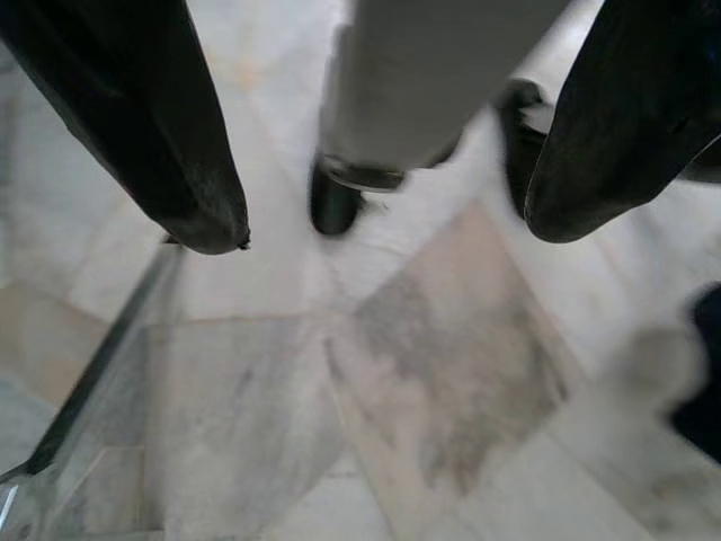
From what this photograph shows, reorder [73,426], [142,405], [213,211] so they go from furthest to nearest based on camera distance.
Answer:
1. [142,405]
2. [73,426]
3. [213,211]

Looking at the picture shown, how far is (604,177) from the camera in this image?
0.244 feet

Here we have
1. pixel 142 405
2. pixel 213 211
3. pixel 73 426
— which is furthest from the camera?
pixel 142 405

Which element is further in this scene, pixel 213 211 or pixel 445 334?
pixel 445 334

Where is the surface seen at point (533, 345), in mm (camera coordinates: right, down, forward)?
(237, 95, 618)

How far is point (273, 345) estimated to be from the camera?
23.24 inches

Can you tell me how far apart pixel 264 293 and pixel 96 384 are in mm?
257

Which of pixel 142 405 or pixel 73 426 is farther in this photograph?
pixel 142 405

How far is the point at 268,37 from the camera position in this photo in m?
0.582

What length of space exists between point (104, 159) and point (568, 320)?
0.648 m

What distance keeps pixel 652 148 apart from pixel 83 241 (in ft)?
2.095

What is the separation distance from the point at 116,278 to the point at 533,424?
1.924 feet

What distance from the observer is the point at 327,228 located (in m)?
0.573

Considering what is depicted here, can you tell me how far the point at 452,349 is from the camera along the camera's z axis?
0.609 metres

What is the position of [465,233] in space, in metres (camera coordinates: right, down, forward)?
(0.141, -0.057, 0.607)

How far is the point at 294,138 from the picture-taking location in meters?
0.586

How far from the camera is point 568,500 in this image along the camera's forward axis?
2.050ft

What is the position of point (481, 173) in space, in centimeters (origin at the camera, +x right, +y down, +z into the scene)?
(16.3, -13.9, 60.7)

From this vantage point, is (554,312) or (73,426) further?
(554,312)

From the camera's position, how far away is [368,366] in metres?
0.600

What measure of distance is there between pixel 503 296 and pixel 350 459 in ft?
0.981

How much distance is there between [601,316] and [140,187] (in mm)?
673

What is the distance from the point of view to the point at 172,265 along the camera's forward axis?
0.575 meters
